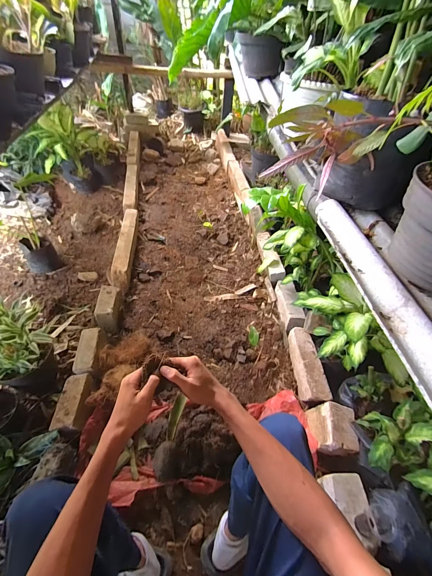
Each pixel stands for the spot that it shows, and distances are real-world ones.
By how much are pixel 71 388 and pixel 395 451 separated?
3.203ft

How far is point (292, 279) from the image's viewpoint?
46.60 inches

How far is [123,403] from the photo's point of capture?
0.455 metres

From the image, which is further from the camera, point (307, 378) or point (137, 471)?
point (307, 378)

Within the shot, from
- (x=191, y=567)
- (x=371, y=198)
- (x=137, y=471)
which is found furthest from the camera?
(x=137, y=471)

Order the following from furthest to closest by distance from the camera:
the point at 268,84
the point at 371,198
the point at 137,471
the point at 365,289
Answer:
1. the point at 268,84
2. the point at 137,471
3. the point at 371,198
4. the point at 365,289

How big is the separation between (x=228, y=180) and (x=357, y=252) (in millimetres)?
1834

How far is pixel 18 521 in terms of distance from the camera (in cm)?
38.4

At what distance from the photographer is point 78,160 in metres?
1.911

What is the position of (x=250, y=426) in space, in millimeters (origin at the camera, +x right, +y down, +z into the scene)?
(57, 233, 462)

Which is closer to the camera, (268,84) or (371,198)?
(371,198)

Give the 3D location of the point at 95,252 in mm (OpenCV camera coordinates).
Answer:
(-704, -208, 1602)

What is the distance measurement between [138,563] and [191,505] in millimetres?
216

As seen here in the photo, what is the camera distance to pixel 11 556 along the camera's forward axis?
1.183ft

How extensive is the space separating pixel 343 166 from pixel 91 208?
1793 millimetres

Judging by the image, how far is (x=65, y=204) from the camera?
6.198 ft

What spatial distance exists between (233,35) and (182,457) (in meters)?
2.259

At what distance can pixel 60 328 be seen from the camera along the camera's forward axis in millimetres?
1217

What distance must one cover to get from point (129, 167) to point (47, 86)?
87.9cm

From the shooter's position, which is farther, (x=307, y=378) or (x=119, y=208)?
(x=119, y=208)

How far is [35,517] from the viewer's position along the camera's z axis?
0.384 meters

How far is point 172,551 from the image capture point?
72.8 cm

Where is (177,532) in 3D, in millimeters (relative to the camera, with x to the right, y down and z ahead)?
(-107, 675, 759)
